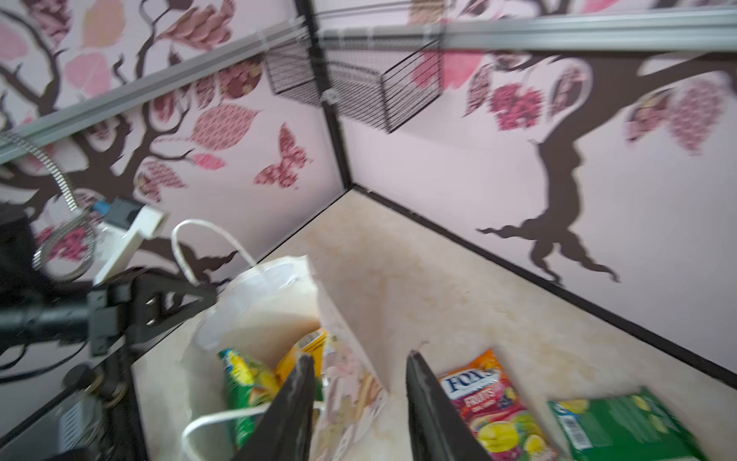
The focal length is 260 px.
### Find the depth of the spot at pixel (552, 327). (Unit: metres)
Roughly 0.479 metres

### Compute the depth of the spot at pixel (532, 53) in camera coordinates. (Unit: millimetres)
Roughly 379 millimetres

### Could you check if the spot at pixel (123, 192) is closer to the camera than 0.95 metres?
Yes

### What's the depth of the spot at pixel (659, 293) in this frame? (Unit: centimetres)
Roughly 43.4 centimetres

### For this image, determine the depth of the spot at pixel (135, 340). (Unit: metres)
Roughly 0.274 metres

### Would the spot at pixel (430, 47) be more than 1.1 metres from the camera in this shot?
No

